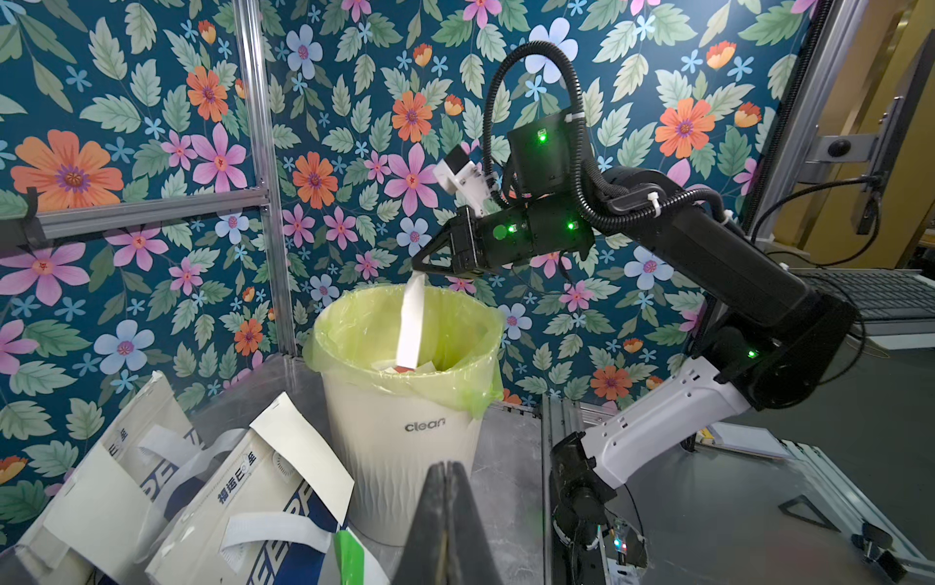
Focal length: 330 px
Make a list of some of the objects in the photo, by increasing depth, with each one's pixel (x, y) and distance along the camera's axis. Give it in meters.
- white paper bag: [271, 513]; 0.312 m
- white paper bag: [131, 462]; 0.355 m
- white trash bin: [388, 429]; 0.389 m
- green trash bag: [461, 335]; 0.559 m

